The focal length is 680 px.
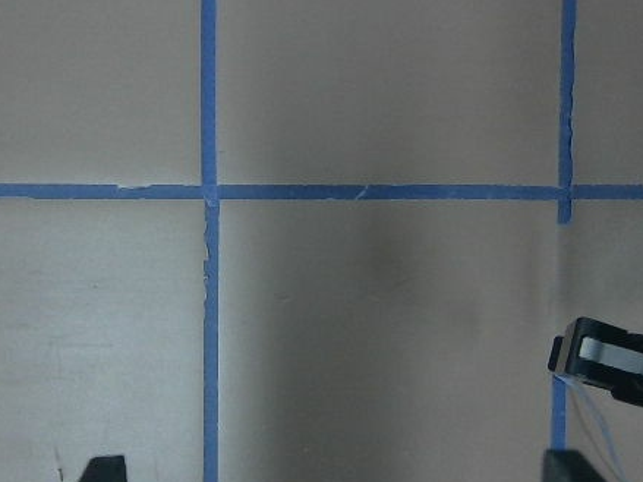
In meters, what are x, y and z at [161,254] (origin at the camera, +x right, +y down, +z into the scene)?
(-0.109, 0.009, 0.459)

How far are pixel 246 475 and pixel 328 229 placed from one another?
180mm

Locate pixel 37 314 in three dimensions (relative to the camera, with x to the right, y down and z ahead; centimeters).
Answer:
(-19.4, 5.0, 45.5)

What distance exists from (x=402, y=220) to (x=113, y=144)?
20.3 cm

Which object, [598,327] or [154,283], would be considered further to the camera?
[154,283]

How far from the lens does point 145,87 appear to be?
451mm

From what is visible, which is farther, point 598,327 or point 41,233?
point 41,233

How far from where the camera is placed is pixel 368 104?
1.520 ft

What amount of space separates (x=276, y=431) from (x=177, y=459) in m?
0.071

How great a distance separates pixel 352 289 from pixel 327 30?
17.7cm

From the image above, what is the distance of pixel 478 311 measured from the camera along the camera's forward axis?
47.7 cm

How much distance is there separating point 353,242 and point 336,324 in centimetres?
5.8

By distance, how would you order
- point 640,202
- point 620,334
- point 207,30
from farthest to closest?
point 640,202, point 207,30, point 620,334

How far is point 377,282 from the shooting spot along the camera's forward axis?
18.54 inches

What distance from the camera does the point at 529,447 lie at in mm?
486

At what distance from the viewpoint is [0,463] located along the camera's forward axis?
46.0cm

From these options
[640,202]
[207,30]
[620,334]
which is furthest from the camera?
[640,202]

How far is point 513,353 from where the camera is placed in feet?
1.579

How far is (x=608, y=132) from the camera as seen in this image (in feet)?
1.563

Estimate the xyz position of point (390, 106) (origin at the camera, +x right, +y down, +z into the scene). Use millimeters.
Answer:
(47, -92, 464)

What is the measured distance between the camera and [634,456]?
492mm

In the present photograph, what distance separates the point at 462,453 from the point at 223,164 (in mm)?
259
